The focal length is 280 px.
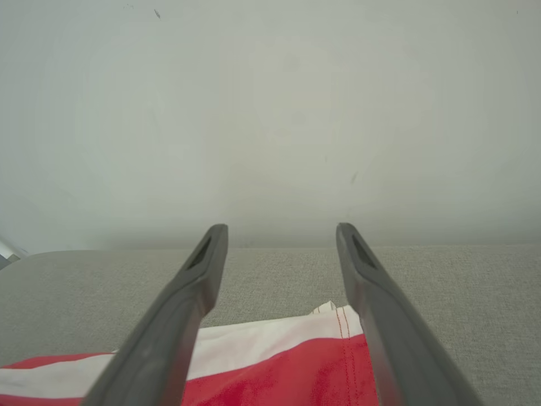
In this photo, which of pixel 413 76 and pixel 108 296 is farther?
pixel 108 296

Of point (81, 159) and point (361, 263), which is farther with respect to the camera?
point (81, 159)

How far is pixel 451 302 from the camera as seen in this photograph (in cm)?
20.7

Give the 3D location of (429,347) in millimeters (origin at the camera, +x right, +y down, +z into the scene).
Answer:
(35, 32, 58)

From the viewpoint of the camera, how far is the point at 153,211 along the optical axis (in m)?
0.55

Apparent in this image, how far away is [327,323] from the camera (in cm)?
20.7

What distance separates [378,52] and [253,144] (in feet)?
0.61

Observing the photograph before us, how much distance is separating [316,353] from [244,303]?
90 mm

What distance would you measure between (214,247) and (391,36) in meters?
0.26

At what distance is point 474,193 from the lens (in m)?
0.32

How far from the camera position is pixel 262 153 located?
0.38m

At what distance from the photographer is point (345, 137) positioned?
331 mm

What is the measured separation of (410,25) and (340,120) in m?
0.11

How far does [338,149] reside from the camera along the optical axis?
343 millimetres

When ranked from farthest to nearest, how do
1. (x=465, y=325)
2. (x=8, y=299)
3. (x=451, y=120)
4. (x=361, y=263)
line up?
(x=8, y=299)
(x=451, y=120)
(x=465, y=325)
(x=361, y=263)

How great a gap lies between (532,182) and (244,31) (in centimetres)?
36.4

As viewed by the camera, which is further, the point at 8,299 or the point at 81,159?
the point at 81,159

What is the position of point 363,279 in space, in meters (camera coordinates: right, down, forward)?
(0.027, 0.022, 0.078)

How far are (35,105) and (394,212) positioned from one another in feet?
1.91

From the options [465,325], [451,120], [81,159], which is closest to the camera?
[465,325]

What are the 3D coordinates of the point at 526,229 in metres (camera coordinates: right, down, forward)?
(0.335, 0.035, 0.333)

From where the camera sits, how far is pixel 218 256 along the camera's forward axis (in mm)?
93

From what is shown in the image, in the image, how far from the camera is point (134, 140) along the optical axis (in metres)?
0.44
